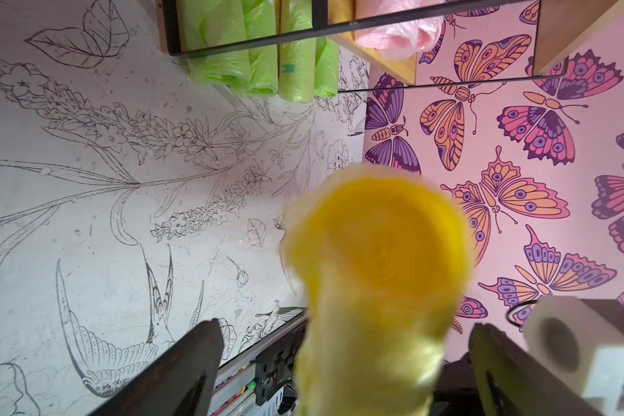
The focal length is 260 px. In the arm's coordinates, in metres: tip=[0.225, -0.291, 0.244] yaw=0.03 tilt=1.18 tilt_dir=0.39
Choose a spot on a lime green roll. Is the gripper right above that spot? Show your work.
Lime green roll: pixel (330, 54)
Where the gripper would land: (50, 245)
Error right in the picture ~ 0.315 m
Error up in the picture ~ 0.204 m
Picture right, in the arm's axes = (cos(yaw), sin(yaw)) = (cos(0.03), sin(0.03)) = (1.000, 0.030)
Picture up, in the arm's axes = (-sin(yaw), cos(yaw)) = (-0.030, 1.000)
Move = error right * picture right + error up * picture up = 0.315 * (1.000, 0.030) + 0.204 * (-0.030, 1.000) = (0.309, 0.213) m
Goal = tip + move = (0.225, -0.291) + (0.309, 0.213) = (0.534, -0.078) m
Length of the move = sqrt(0.309**2 + 0.213**2) = 0.375 m
Lined up (within 0.02 m)? 0.375 >= 0.02, so no
